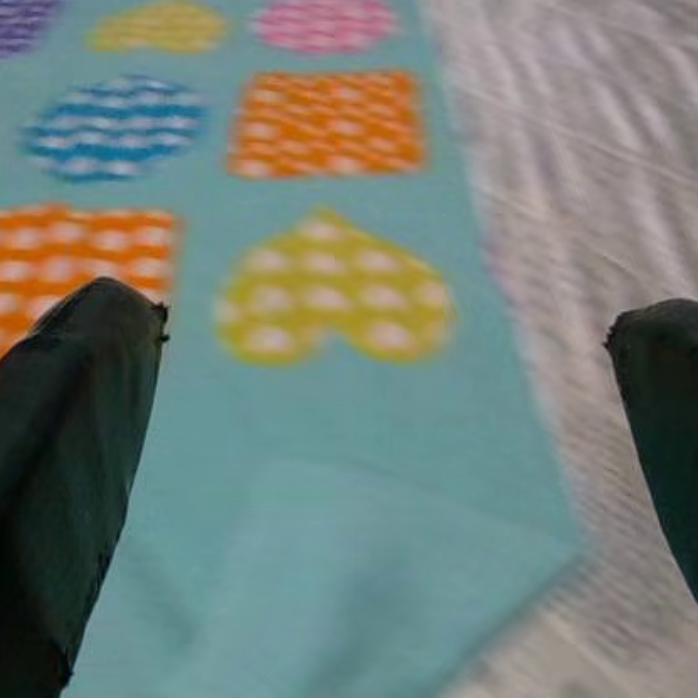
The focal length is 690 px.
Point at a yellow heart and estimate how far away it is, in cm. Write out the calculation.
Location: (325, 278)
Edge pixels: (225, 289), (445, 283)
Size in pixels = √((445 - 225)² + (289 - 283)²) = 220 px
Physical size ≈ 12.3 cm
Depth = focal length · physical size / size in pixels = 690 · 12.3 / 220 = 38.6 cm
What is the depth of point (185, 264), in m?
0.40
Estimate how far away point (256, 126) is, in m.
0.51
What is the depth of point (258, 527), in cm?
28.2
